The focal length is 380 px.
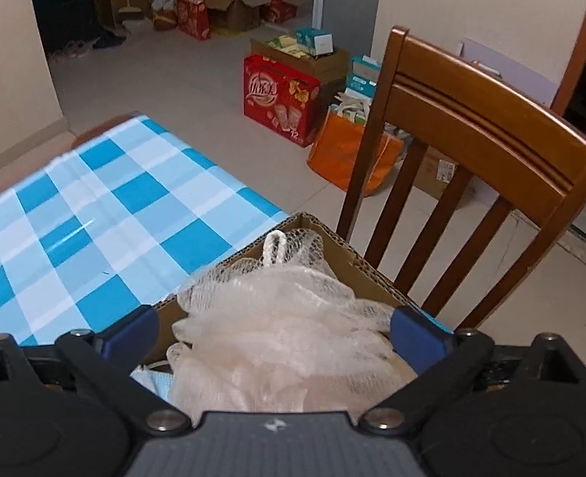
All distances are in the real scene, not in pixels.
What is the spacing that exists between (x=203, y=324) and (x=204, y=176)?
284 millimetres

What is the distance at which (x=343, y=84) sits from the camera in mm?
1656

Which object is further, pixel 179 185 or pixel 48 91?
pixel 48 91

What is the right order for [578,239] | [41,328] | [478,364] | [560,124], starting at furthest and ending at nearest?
[578,239] → [560,124] → [41,328] → [478,364]

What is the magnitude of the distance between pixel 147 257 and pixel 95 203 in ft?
0.382

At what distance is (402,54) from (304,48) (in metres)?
1.281

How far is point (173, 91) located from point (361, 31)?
44.85 inches

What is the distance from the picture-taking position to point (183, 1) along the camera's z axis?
247.4cm

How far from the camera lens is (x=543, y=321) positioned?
3.848 feet

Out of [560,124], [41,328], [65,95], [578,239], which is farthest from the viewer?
[65,95]

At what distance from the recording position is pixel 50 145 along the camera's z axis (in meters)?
1.678

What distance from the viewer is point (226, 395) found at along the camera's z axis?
0.178 metres

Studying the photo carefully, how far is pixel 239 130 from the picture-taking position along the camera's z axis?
1794 mm

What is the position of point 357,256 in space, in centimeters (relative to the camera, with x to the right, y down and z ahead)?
(4.9, 1.4, 28.5)

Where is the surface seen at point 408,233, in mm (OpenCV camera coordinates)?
(464, -19, 1457)

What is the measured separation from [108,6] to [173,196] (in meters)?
3.468

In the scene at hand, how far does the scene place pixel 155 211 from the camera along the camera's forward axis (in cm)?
40.4

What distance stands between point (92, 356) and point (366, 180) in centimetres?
65.8

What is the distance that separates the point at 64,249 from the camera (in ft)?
1.177

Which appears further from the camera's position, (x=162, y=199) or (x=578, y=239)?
(x=578, y=239)

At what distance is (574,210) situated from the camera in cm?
40.8

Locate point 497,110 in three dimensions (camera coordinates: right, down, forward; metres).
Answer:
(0.298, -0.180, 0.459)

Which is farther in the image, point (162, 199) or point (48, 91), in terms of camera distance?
point (48, 91)
